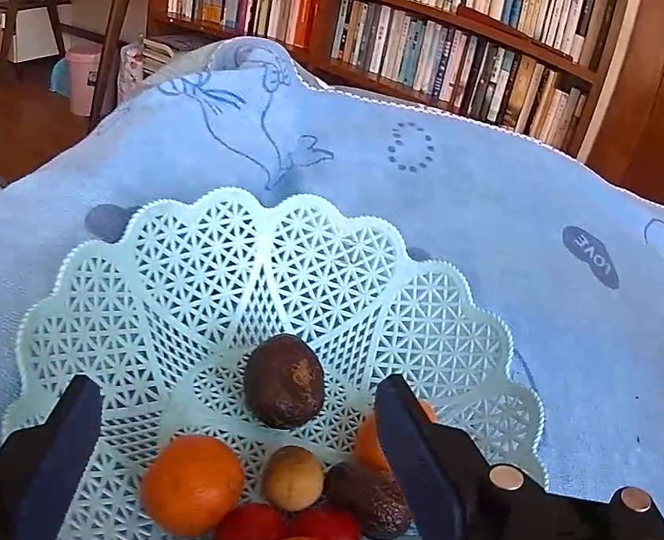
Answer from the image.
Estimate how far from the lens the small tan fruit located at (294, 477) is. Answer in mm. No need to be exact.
Maybe 173 mm.
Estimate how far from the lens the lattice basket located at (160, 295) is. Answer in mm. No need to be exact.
Maybe 210 mm.
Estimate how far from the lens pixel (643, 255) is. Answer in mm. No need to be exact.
Maybe 450 mm.
